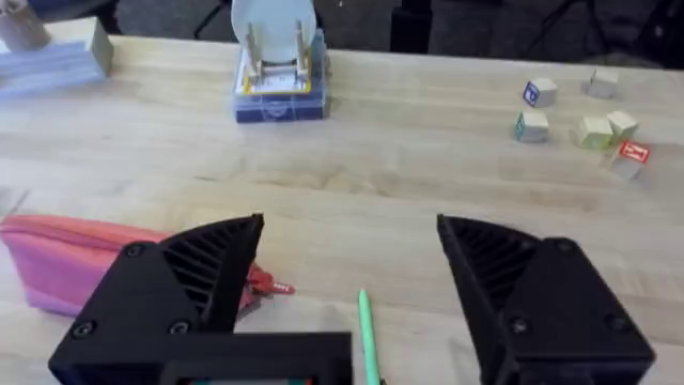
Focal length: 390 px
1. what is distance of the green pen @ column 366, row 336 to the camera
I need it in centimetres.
Depth: 35.9 cm.
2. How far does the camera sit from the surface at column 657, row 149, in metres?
Maybe 0.512 m.
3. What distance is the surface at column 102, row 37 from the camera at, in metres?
Looks like 0.660 m.
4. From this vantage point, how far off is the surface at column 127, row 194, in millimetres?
Approximately 480 mm.
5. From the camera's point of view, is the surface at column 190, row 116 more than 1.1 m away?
nope
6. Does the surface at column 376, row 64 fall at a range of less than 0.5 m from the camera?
nope
